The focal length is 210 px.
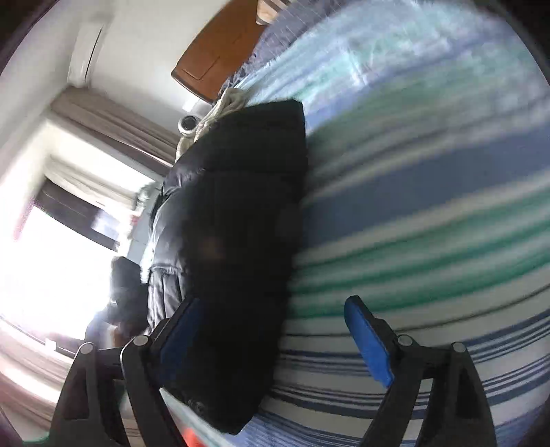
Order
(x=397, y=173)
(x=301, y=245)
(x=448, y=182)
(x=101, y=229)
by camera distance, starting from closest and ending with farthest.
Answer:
(x=448, y=182) < (x=397, y=173) < (x=301, y=245) < (x=101, y=229)

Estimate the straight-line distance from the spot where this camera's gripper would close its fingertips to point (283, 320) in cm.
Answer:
4.1

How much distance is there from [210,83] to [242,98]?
3.155 feet

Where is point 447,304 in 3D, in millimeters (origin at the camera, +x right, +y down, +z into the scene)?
(94, 35, 79)

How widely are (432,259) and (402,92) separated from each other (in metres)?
0.189

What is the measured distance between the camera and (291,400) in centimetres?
11.9

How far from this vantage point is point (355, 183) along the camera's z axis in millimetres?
163

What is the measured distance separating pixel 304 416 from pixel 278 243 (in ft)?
0.434

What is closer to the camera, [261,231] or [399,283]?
[399,283]

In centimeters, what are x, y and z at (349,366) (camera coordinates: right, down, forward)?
(4.8, 7.8, 10.6)

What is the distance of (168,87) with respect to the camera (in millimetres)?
1452

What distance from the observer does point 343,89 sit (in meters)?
0.244

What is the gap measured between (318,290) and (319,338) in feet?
0.114

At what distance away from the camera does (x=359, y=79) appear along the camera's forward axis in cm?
22.7

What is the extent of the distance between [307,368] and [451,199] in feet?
0.484

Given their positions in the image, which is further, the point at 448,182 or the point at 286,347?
the point at 286,347

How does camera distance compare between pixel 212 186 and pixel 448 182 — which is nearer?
pixel 448 182

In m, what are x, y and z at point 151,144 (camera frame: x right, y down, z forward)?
(-1.215, -0.950, 1.746)

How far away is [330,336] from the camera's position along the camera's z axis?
125 mm

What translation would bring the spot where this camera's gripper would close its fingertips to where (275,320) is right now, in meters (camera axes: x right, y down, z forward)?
(0.002, 0.025, 0.023)

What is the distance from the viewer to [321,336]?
0.426 feet

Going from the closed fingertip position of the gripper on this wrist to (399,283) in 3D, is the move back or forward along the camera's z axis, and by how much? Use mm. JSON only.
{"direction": "back", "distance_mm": 23}

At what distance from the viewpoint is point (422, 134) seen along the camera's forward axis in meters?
0.127

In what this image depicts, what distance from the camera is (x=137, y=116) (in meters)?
1.676

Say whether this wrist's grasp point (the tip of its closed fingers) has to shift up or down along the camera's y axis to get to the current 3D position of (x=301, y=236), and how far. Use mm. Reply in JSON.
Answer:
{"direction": "up", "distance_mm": 38}

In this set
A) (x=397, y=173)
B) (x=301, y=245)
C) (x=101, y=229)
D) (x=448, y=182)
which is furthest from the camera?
(x=101, y=229)

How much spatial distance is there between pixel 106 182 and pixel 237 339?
2.846m
